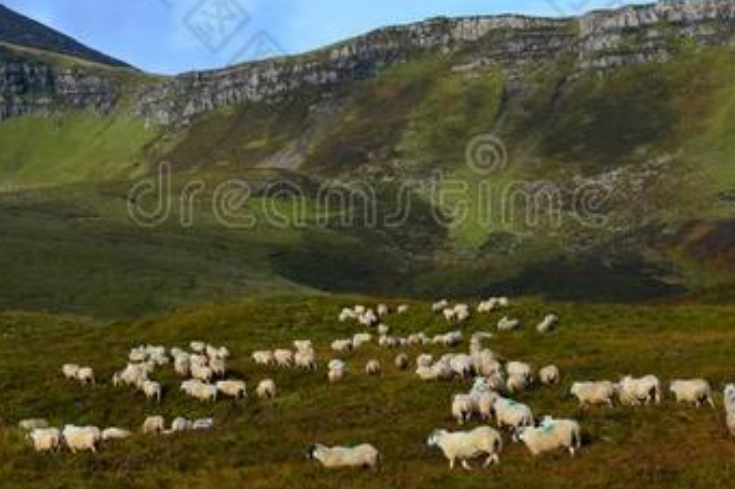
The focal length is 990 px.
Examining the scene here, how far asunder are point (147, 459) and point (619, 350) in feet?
87.3

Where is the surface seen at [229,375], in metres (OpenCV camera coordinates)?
(-7.00, 6.68, 51.14)

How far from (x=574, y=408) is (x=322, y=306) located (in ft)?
137

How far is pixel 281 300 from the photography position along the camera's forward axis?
3159 inches

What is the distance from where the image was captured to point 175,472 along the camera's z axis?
28.4m

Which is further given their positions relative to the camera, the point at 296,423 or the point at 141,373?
the point at 141,373

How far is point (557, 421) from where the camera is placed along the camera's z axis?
2746 centimetres

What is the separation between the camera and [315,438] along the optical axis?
33.0 m

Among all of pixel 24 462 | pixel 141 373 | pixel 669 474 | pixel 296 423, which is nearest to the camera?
pixel 669 474

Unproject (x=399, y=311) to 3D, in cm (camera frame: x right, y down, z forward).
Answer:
(229, 470, 7028)

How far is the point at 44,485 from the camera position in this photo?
2661 cm

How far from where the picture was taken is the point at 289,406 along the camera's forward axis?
41.2m

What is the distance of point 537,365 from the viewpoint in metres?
47.1

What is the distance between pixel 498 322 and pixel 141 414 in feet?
78.8

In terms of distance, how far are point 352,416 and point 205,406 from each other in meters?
10.7

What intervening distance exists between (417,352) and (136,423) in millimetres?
16850

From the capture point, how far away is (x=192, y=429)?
36732 millimetres

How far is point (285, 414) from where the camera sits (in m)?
38.6

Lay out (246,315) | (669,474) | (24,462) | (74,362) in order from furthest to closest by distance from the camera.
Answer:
(246,315) > (74,362) > (24,462) > (669,474)

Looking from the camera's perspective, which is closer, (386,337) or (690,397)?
(690,397)

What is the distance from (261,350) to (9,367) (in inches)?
562

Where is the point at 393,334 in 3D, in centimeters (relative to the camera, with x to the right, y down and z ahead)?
(163, 567, 6262)
